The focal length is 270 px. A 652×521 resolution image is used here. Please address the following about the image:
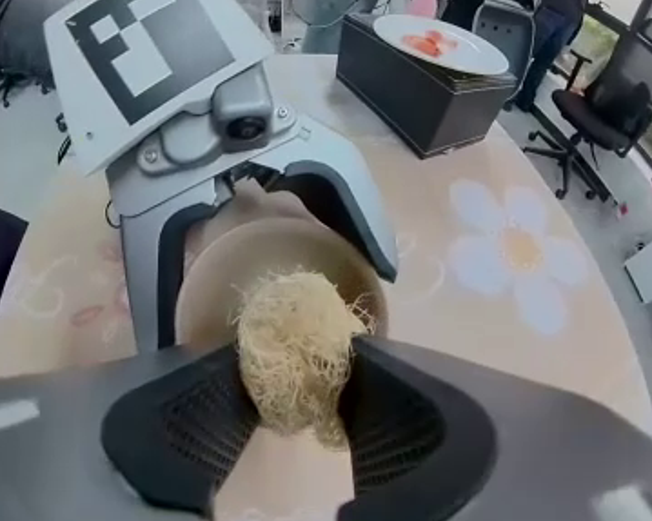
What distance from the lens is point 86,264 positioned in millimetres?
185

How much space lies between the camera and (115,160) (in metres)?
0.101

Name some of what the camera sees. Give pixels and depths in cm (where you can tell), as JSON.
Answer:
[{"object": "white plate", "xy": [458, 51], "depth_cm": 20.9}, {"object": "pale loofah scrubber", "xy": [293, 351]}, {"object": "bowl", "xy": [271, 267], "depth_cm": 19.2}]

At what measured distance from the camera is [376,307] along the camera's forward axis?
6.18 inches

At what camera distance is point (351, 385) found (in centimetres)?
9.9

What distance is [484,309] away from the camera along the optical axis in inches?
8.42

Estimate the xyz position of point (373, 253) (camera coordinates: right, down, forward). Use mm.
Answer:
(28, -4, 163)

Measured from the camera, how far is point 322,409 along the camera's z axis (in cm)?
10.0

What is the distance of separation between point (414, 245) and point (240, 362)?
0.185 m

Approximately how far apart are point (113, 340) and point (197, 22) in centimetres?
20.7

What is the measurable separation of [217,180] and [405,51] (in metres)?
0.237

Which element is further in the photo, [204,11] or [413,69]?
[413,69]

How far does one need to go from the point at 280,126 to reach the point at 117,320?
0.181 m

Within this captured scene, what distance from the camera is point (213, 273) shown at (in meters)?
0.167

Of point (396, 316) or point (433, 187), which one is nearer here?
point (396, 316)

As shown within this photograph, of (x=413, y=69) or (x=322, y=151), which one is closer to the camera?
(x=322, y=151)

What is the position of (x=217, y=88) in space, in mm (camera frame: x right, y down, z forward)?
(-44, -67, 89)

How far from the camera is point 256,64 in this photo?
94 mm
